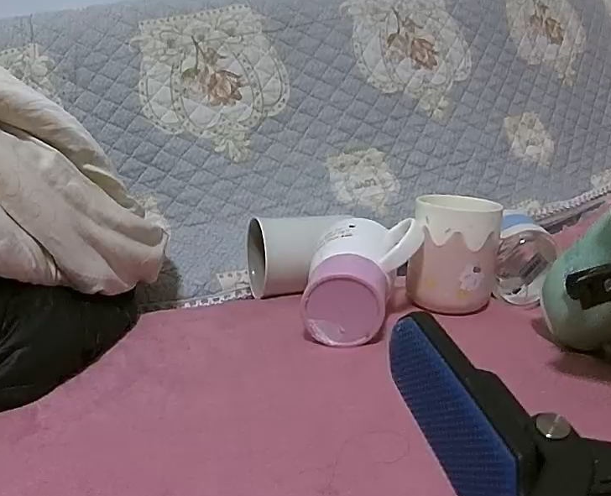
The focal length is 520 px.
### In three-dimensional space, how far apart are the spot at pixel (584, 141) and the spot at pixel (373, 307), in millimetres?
Looks like 599 millimetres.

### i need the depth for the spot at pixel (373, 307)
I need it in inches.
Estimated at 14.9 inches.

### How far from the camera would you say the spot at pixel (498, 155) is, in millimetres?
Roughly 708 millimetres.

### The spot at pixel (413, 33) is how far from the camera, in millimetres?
It's roughly 685 millimetres from the lens.

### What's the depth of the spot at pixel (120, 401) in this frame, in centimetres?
I'd estimate 30.8 centimetres.

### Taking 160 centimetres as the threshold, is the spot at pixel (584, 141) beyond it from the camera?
No

